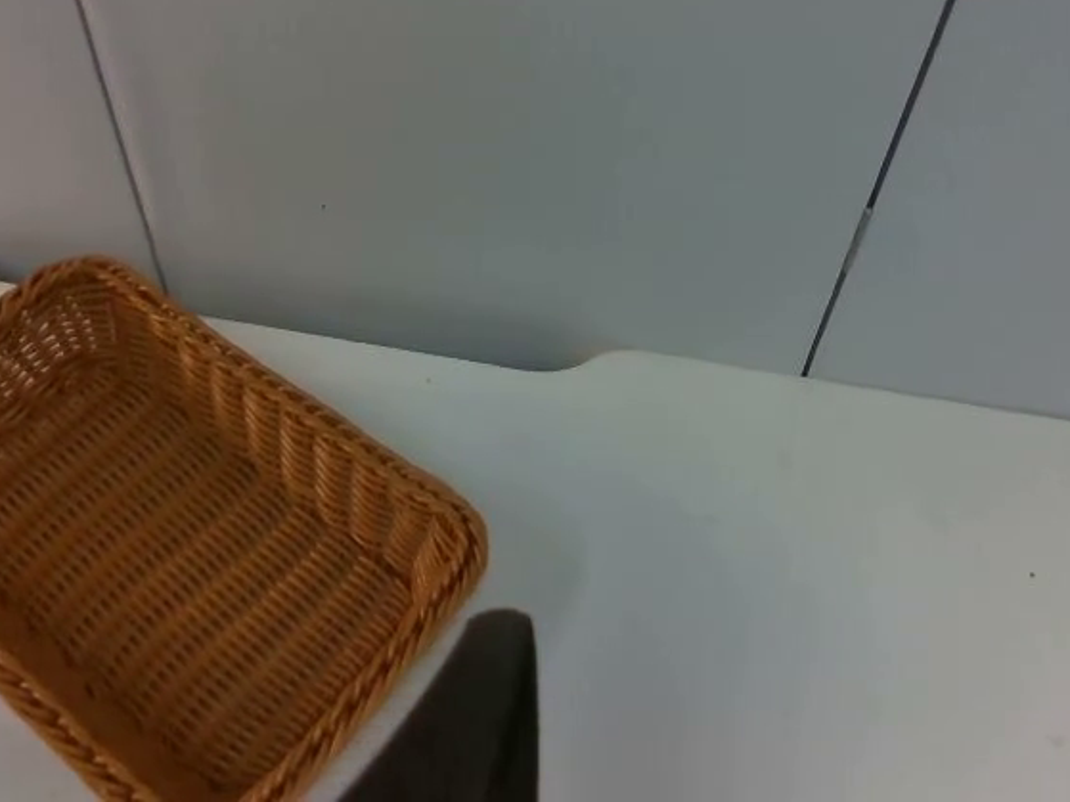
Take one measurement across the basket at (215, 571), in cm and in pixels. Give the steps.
True size ≈ 19.6 cm
Edge pixels: (36, 727), (276, 377)
Apparent size = √((276 − 36)² + (727 − 377)²) = 424 px
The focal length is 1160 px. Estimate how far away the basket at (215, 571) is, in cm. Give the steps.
Depth = focal length × true size / apparent size = 1160 × 19.6 / 424 = 53.6 cm
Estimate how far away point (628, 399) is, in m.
0.698
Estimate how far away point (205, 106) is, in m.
0.612
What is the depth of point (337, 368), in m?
0.691
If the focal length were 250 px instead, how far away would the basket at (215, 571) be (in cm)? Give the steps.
Depth = focal length × true size / apparent size = 250 × 19.6 / 424 = 11.6 cm
